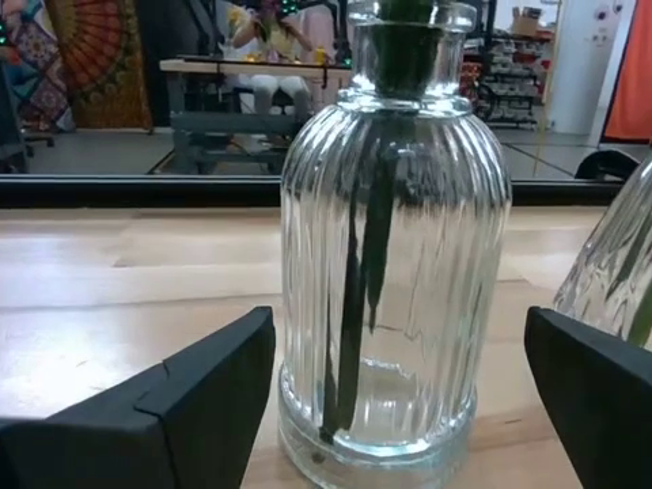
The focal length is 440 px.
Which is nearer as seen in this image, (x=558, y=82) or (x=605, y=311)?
(x=605, y=311)

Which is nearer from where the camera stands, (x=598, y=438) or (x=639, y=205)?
(x=598, y=438)

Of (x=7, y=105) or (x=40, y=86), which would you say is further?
(x=40, y=86)

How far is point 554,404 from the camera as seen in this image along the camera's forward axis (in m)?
0.089

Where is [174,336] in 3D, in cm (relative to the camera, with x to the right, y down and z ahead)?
(-6.4, 3.9, 19.4)

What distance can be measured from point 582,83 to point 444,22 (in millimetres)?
5871

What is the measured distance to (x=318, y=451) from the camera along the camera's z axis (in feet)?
0.405

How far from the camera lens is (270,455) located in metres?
0.138

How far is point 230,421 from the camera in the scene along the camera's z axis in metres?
0.081

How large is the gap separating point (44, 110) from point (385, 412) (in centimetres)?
446.9

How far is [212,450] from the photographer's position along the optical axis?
0.075 metres

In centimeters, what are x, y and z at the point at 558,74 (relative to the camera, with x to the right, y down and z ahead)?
(267.3, -195.9, 483.3)

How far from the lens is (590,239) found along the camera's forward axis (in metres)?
0.167

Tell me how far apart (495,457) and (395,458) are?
0.043 meters

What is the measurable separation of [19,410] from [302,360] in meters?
0.105

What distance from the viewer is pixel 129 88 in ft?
12.324

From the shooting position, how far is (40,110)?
3.763 metres
